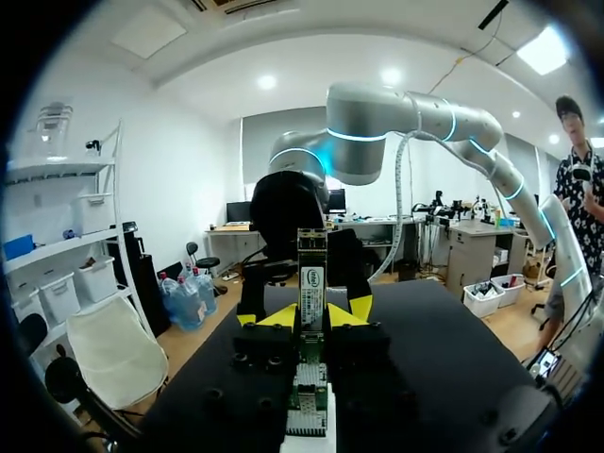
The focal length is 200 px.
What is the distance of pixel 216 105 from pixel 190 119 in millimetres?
453

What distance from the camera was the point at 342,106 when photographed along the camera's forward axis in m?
0.234

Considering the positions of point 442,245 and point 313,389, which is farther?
point 442,245

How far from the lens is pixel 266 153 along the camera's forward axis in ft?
9.822

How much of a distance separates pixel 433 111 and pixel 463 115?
3.64 inches

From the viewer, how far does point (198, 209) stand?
2454 mm

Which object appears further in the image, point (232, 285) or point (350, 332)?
point (232, 285)

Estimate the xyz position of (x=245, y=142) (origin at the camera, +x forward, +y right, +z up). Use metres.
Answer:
(3.019, -1.111, 1.514)

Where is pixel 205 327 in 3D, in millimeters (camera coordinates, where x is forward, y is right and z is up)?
(1505, -986, -896)

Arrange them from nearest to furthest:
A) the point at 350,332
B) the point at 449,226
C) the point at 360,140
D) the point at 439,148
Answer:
the point at 350,332 → the point at 360,140 → the point at 449,226 → the point at 439,148

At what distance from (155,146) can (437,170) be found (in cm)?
384.3

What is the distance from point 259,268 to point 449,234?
7.097 ft

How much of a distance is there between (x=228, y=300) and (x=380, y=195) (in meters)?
2.515

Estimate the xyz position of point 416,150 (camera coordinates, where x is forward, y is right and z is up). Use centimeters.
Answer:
(259.4, 164.0, 124.9)

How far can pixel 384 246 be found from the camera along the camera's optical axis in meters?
2.541

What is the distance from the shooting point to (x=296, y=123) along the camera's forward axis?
282.7 cm

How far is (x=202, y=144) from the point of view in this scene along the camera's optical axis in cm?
241.6

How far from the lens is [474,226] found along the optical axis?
1.688 meters

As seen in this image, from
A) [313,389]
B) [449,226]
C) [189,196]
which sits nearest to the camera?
[313,389]

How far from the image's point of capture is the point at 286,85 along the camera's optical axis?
79.74 inches

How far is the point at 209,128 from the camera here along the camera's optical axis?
8.269 ft

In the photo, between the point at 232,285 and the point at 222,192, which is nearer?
the point at 232,285

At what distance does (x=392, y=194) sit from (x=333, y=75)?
1882 millimetres
